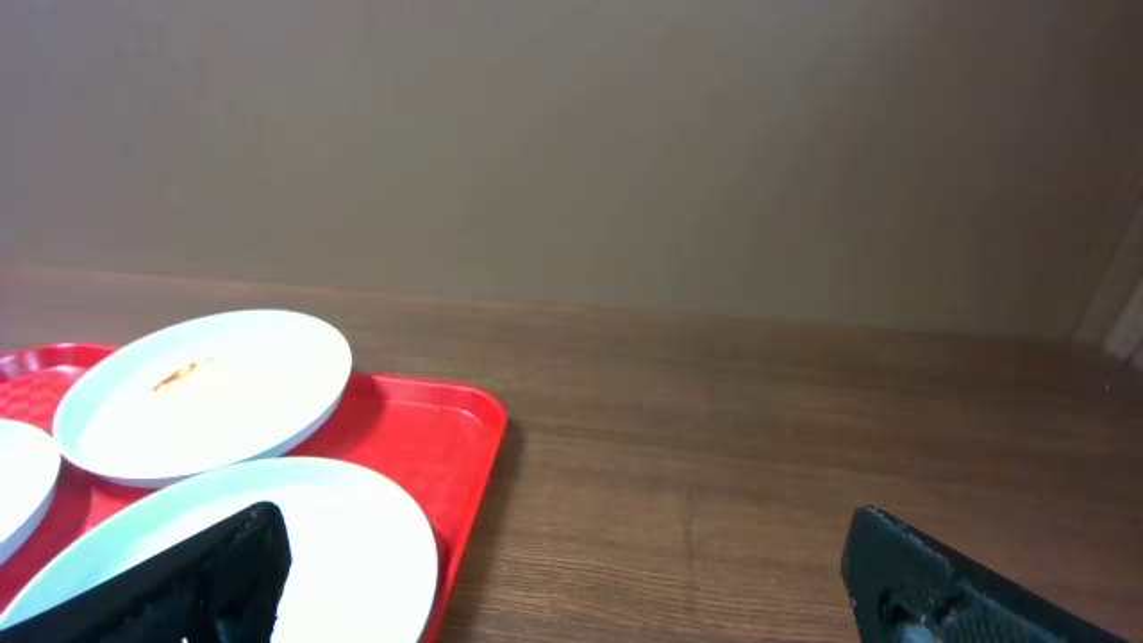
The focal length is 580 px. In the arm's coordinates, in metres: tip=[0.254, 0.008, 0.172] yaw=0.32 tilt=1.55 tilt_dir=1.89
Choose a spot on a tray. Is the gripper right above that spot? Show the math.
Tray: pixel (456, 431)
Where the gripper would land: below the picture
Gap right in the picture ≈ -0.068 m
Gap up in the picture ≈ 0.264 m
Picture right, in the arm's axes = (cos(yaw), sin(yaw)) = (cos(0.32), sin(0.32)) = (0.949, 0.315)
Picture up, in the arm's axes = (-sin(yaw), cos(yaw)) = (-0.315, 0.949)
Move = gap right × picture right + gap up × picture up = -0.068 × (0.949, 0.315) + 0.264 × (-0.315, 0.949) = (-0.148, 0.229) m
Target = tip + move = (0.254, 0.008) + (-0.148, 0.229) = (0.106, 0.237) m
Distance to move = √((-0.148)² + 0.229²) = 0.273 m
Lined up (within 0.02 m)? 0.273 ≥ 0.02, so no
